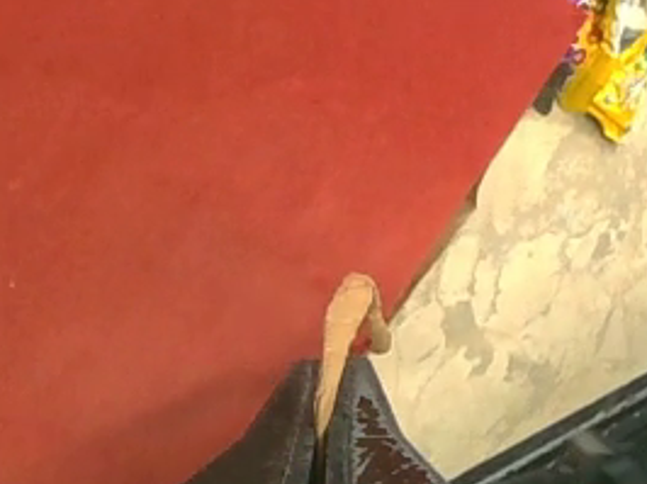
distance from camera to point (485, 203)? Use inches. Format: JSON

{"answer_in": 21.6}

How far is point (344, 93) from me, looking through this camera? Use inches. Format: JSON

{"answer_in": 8.0}

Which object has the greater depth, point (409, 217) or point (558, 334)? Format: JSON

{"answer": "point (558, 334)"}

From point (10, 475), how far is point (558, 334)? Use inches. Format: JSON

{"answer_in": 18.2}

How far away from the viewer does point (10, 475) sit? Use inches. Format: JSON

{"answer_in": 6.5}

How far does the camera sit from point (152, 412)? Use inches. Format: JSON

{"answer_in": 6.8}

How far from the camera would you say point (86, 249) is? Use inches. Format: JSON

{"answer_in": 7.1}

